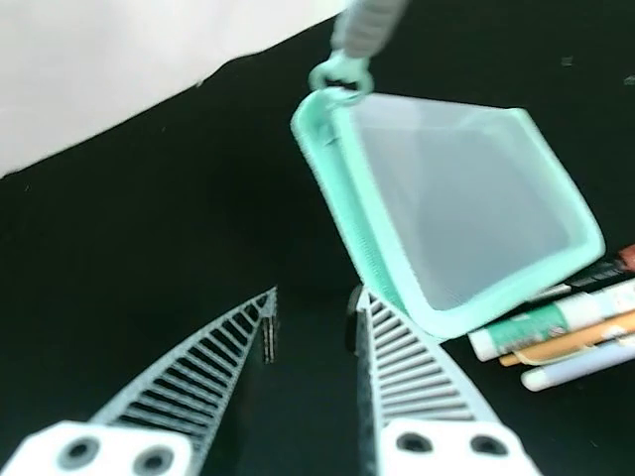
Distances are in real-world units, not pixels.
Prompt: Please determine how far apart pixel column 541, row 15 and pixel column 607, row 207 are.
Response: 0.167 meters

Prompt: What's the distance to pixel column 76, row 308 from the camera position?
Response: 0.415 meters

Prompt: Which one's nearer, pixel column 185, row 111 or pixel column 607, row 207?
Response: Pixel column 607, row 207

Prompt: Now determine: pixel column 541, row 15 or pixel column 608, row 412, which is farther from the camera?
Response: Pixel column 541, row 15

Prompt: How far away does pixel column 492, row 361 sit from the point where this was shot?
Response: 0.304 meters

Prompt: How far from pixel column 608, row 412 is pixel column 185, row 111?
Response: 0.417 meters

